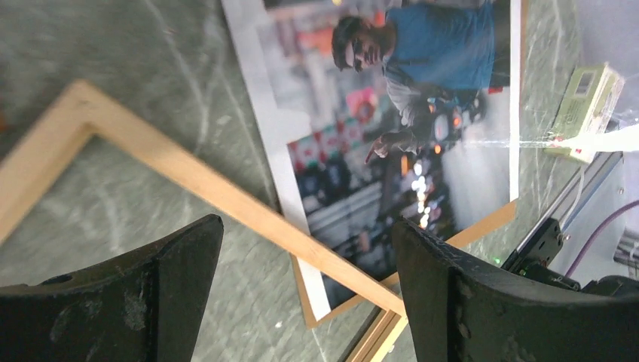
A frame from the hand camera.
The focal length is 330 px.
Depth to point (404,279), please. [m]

0.128 metres.

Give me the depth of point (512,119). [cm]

36.7 centimetres.

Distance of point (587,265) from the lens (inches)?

23.1 inches.

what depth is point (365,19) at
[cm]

24.6 centimetres.

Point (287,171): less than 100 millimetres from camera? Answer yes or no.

No.

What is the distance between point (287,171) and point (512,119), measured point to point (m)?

0.279 metres.

